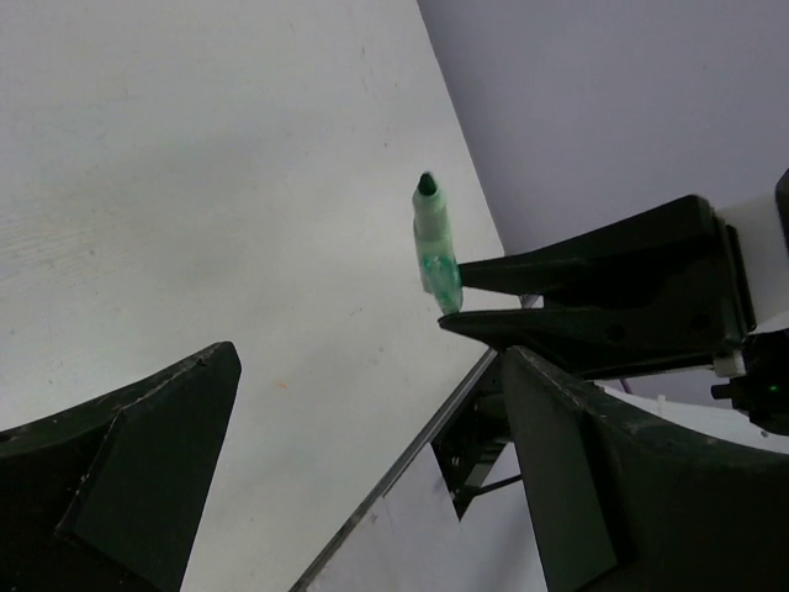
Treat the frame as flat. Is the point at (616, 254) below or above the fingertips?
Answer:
above
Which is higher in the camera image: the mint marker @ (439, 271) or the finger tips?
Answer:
the mint marker @ (439, 271)
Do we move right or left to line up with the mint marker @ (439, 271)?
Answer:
right
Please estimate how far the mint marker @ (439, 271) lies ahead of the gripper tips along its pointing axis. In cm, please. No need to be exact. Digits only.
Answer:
4
